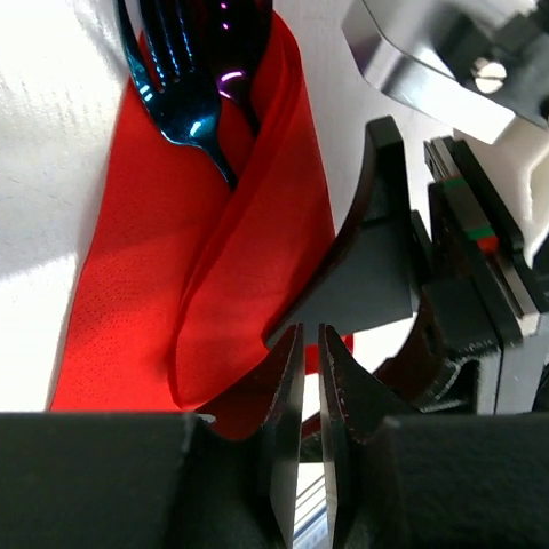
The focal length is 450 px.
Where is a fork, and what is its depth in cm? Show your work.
Pixel: (183, 105)
Edges: (144, 106), (213, 80)
Apparent size = √((213 - 144)² + (106 - 80)²) = 74 px
Actual size ≈ 2.3 cm
Depth = focal length · actual size / apparent size = 450 · 2.3 / 74 = 14.0 cm
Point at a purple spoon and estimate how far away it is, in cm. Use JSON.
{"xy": [232, 28], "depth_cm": 13.6}
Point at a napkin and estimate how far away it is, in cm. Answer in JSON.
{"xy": [193, 268], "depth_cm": 18.4}
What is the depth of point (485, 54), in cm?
8.3
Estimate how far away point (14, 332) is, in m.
0.15
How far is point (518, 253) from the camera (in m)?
0.12
